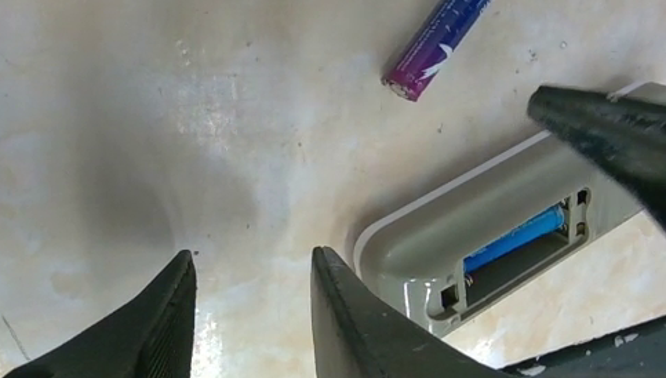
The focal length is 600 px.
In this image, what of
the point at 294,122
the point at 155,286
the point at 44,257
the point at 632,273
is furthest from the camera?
the point at 632,273

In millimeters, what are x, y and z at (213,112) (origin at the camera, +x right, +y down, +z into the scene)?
(-30, -19, 143)

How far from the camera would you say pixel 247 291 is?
170 mm

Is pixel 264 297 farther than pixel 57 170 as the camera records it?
Yes

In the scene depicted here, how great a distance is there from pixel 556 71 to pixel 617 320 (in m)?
0.148

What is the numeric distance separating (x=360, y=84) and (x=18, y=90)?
3.43 inches

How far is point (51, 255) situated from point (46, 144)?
0.028m

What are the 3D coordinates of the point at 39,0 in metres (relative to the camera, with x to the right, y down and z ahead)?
(-0.059, -0.038, 0.113)

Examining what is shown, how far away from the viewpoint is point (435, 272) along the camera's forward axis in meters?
0.178

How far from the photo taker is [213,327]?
0.553 feet

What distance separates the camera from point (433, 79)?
178 millimetres

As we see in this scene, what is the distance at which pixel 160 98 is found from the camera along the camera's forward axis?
0.442 ft

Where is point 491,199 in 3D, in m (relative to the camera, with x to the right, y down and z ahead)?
(0.047, 0.003, 0.187)

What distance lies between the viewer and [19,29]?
11.3cm

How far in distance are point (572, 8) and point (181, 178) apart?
13.6cm

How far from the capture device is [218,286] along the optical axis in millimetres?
164

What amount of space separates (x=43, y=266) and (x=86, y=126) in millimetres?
36

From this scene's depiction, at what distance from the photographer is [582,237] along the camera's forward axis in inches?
8.30

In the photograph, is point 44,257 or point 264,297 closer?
point 44,257

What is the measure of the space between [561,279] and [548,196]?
0.077m

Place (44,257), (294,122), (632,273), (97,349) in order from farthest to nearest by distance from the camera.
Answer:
(632,273) → (294,122) → (44,257) → (97,349)

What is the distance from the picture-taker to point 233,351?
17.6 centimetres

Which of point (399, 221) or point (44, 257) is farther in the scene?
point (399, 221)
